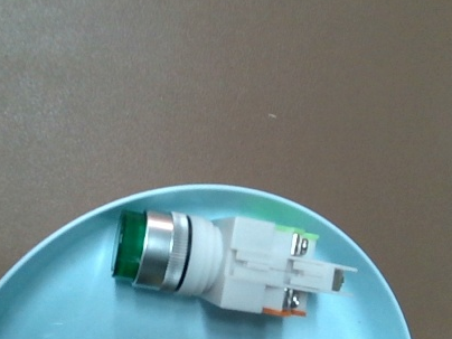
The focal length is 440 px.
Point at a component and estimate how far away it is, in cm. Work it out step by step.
Pixel: (243, 263)
Edge pixels: (116, 243), (343, 280)
Span in the image = sqrt((343 - 116)**2 + (280 - 243)**2) = 230 px
Actual span ~ 7.9 cm
Distance from the camera = focal length * actual span / span in the image = 440 * 7.9 / 230 = 15.1 cm
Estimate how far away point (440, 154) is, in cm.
20.3
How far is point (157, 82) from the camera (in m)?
0.168
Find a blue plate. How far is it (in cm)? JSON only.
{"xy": [56, 319], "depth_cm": 16.0}
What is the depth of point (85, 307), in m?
0.163
